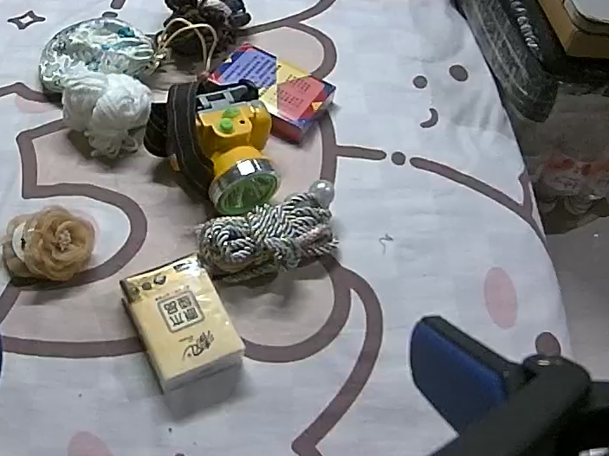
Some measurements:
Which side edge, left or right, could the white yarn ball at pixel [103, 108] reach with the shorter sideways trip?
Left.

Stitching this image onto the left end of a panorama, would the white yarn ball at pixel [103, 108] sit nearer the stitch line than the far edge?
No.

